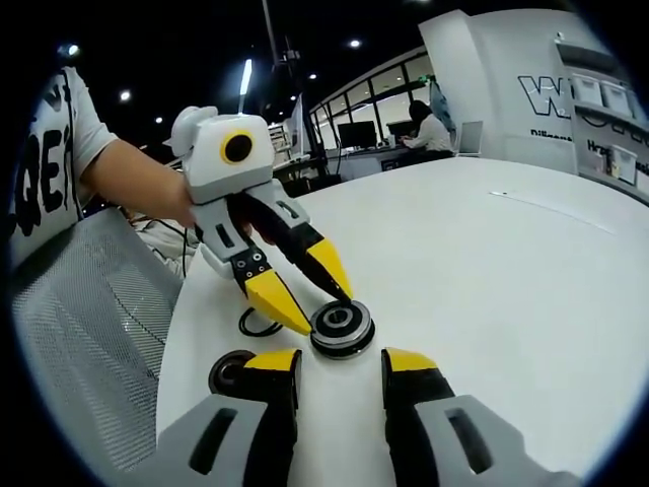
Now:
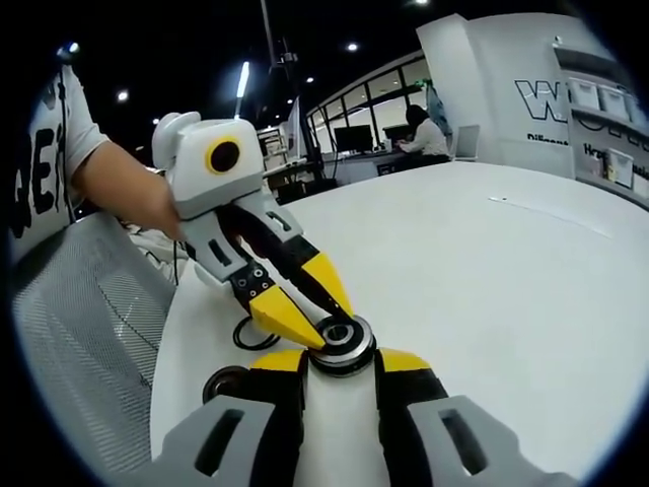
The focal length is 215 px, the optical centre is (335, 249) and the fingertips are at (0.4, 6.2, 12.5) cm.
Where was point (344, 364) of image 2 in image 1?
[343, 346]
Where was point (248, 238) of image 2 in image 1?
[257, 226]
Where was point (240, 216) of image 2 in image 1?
[251, 205]
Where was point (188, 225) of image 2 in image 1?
[199, 209]
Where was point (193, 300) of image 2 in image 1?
[201, 291]
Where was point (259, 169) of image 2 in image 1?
[270, 161]
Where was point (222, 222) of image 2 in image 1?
[231, 210]
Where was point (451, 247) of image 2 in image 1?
[452, 239]
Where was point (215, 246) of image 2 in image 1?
[222, 229]
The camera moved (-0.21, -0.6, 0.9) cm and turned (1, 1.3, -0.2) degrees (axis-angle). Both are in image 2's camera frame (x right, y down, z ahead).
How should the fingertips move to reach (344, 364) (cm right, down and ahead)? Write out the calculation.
In image 1: (343, 346)
Lens distortion: too large to triangulate
Estimated depth: about 11.5 cm
Right of the camera: about 0.6 cm
Down from the camera: about 6.9 cm
From the fingertips = (right, down, depth) - fingertips = (0.6, 6.9, 11.5) - (0.4, 6.2, 12.5) = (0.2, 0.7, -1.0) cm
Between the fingers? yes
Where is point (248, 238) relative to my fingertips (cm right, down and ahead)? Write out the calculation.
In image 1: (257, 226)
Lens distortion: small
Corrected for the turn = (257, 226) rotated by (-1, -1.3, 0.2) degrees = (252, 229)
Shift in y = 229 - 238 = -9 px, too small to triangulate
Estimated depth: about 17.2 cm
Right of the camera: about -7.3 cm
Down from the camera: about -0.9 cm
From the fingertips = (right, down, depth) - fingertips = (-7.3, -0.9, 17.2) - (0.4, 6.2, 12.5) = (-7.7, -7.1, 4.7) cm
Between the fingers? no
